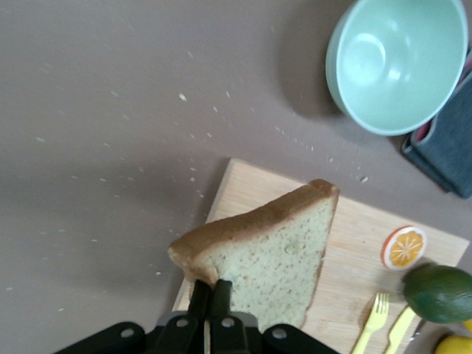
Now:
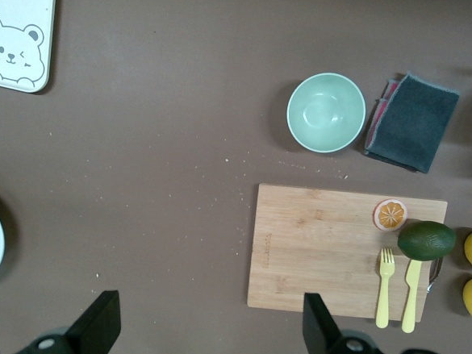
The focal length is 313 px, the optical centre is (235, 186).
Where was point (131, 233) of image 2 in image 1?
out of view
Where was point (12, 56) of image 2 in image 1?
out of view
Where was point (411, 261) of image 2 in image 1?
[405, 313]
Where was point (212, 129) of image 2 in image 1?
[169, 23]
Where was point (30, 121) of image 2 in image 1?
out of view
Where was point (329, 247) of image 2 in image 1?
[312, 282]
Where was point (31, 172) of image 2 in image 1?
out of view
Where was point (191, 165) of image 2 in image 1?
[105, 87]
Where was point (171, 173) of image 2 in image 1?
[53, 92]
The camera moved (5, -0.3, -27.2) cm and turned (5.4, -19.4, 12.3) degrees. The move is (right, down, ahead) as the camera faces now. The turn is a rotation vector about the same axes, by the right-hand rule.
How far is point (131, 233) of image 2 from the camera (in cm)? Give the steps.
Same point in image 1: out of view, so can't triangulate
Depth ~ 58.8 cm
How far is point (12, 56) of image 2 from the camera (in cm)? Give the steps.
Same point in image 1: out of view, so can't triangulate
Depth ~ 53.1 cm
